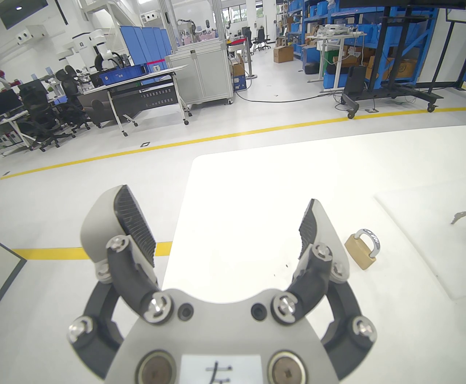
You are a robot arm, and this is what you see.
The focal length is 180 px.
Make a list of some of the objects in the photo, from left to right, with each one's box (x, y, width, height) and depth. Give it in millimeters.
black office chair: [55, 65, 36, 68]; 3322 mm
blue plastic bin: [99, 64, 51, 21]; 2203 mm
white folding table: [162, 126, 304, 258]; 320 mm
cardboard box: [230, 55, 15, 22]; 3231 mm
blue plastic bin: [233, 75, 13, 16]; 3369 mm
black office chair: [253, 27, 17, 25]; 5963 mm
cardboard box: [273, 46, 21, 17]; 4837 mm
blue plastic bin: [309, 5, 8, 12]; 3674 mm
blue plastic bin: [317, 1, 11, 15]; 3077 mm
blue plastic bin: [323, 71, 25, 18]; 2538 mm
black wheeled stand: [341, 7, 102, 112]; 1875 mm
brass padlock: [345, 229, 35, 41]; 239 mm
cardboard box: [366, 56, 51, 24]; 1955 mm

